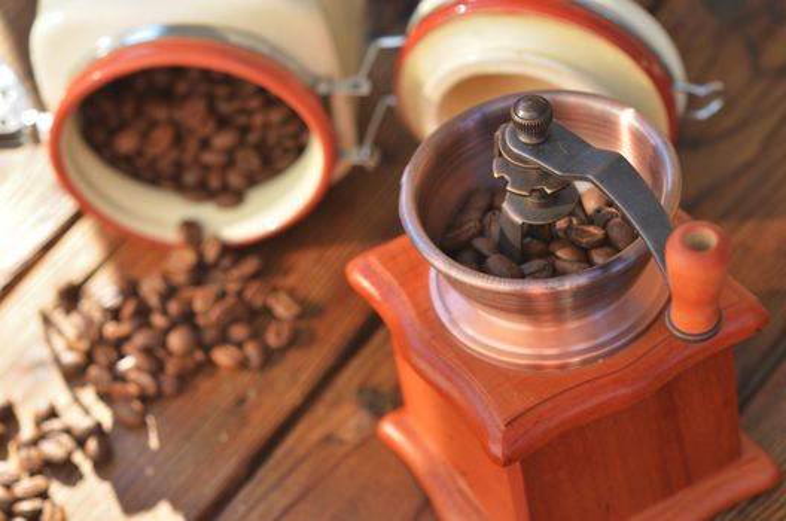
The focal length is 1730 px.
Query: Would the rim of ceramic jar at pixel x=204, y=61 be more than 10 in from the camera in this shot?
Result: Yes
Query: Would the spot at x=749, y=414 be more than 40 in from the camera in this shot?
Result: No
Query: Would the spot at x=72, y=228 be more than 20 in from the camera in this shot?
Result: Yes
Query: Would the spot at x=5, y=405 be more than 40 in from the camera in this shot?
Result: No
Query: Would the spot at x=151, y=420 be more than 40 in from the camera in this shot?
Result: No
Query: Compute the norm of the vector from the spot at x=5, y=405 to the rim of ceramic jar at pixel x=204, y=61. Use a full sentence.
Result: The distance of the spot at x=5, y=405 from the rim of ceramic jar at pixel x=204, y=61 is about 15.5 cm.
